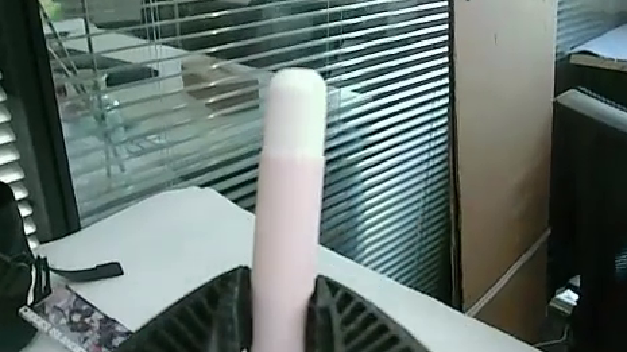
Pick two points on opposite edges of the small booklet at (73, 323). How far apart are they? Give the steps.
Real size ≈ 4.2 cm
Edge pixels: (61, 341), (89, 302)
Size in the image = √((89 − 61)² + (341 − 302)²) = 48 px
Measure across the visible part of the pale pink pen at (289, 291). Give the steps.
Real size ≈ 1.2 cm
Edge pixels: (252, 289), (311, 293)
Size in the image = √((311 − 252)² + (293 − 289)²) = 59 px
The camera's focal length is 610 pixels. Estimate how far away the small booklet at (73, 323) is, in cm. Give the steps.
Depth = focal length × real size ÷ size in the image = 610 × 4.2 ÷ 48 = 53.4 cm
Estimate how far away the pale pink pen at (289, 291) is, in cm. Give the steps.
Depth = focal length × real size ÷ size in the image = 610 × 1.2 ÷ 59 = 12.4 cm
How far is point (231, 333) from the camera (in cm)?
11.5
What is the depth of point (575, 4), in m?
1.367
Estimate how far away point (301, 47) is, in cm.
90.7
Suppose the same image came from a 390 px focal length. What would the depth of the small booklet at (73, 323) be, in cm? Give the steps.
Depth = focal length × real size ÷ size in the image = 390 × 4.2 ÷ 48 = 34.1 cm
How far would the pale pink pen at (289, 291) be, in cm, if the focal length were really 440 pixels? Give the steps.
Depth = focal length × real size ÷ size in the image = 440 × 1.2 ÷ 59 = 8.9 cm
